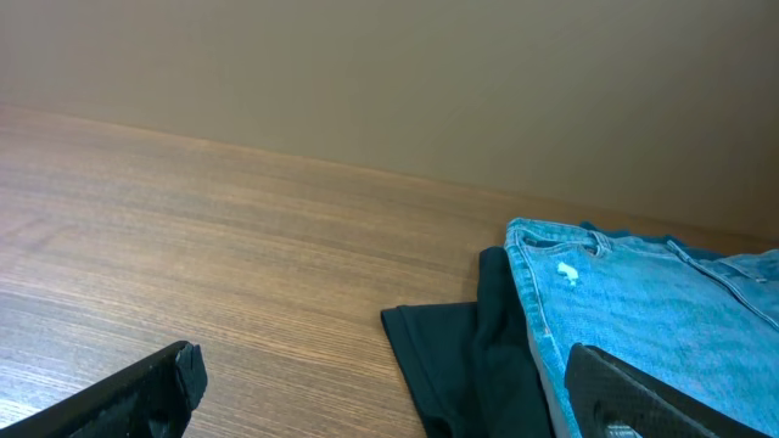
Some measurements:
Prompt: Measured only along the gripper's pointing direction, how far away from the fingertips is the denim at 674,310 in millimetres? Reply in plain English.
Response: Still 199 millimetres.

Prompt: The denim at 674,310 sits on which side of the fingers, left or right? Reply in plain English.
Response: Going by the photo, right.

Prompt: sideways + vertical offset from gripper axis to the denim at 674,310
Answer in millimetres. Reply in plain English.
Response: Move 244 millimetres right and 138 millimetres down.

